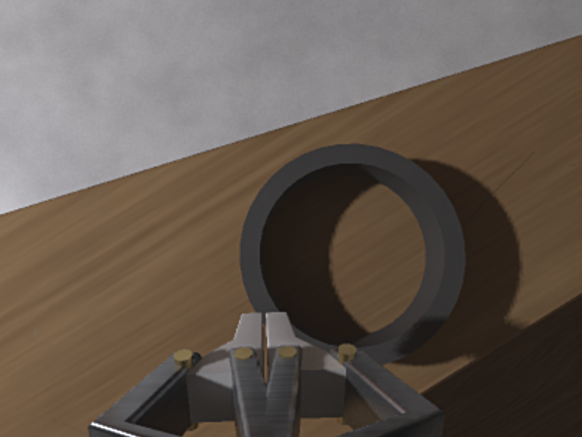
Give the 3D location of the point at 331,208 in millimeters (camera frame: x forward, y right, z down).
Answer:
(204, 19, -5)

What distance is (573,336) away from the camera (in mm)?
916

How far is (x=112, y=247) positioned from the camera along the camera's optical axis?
201 mm

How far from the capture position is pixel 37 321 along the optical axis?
197 mm

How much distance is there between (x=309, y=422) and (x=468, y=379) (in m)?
0.830

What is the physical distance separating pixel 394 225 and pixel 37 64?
0.192m

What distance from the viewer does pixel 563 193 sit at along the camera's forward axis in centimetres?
20.6

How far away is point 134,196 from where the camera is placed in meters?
0.204

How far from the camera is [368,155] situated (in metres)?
0.183

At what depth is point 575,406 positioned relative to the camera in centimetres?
90.2

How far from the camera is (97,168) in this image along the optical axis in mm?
204

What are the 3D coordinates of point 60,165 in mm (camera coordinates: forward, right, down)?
(204, -113, -26)

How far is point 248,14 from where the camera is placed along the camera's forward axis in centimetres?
21.3

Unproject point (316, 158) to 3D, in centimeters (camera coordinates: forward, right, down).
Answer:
(18.2, 1.1, -2.5)
